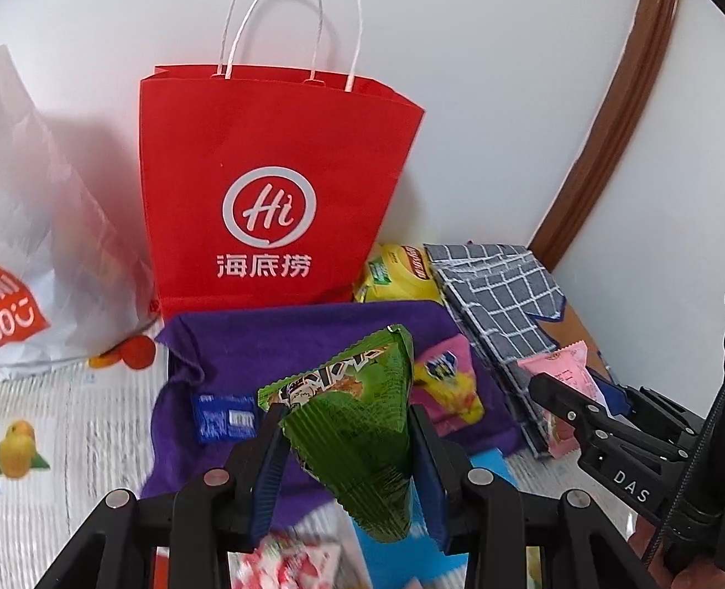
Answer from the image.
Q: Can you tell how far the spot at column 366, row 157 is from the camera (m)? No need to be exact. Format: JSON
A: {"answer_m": 0.28}
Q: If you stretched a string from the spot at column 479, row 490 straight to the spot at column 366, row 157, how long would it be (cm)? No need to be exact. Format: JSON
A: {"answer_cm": 27}
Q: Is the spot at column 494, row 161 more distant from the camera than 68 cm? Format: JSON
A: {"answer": false}
